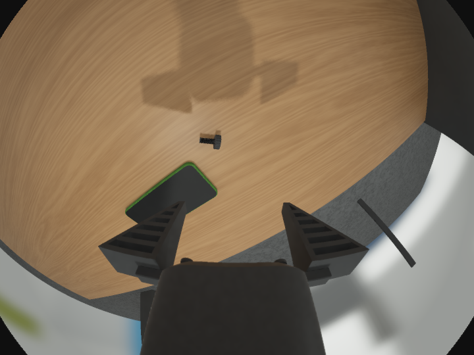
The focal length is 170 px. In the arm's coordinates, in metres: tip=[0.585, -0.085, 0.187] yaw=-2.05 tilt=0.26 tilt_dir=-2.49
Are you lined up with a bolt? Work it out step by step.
Bolt: pixel (214, 141)
Going straight down, the gripper lands at: (213, 142)
Error right in the image ≈ 0.003 m
Error up in the image ≈ 0.001 m
Image right, in the arm's axes = (cos(yaw), sin(yaw)) = (cos(-2.05), sin(-2.05)) = (-0.461, -0.887)
Image up, in the arm's axes = (-sin(yaw), cos(yaw)) = (0.887, -0.461)
Move = error right × image right + error up × image up = 0.003 × (-0.461, -0.887) + 0.001 × (0.887, -0.461) = (0.000, -0.003) m
Goal = tip + move = (0.585, -0.085) + (0.000, -0.003) = (0.585, -0.088) m
Length of the move = √(0.000² + (-0.003)²) = 0.003 m
Lined up (within 0.02 m)? 0.003 < 0.02, so yes
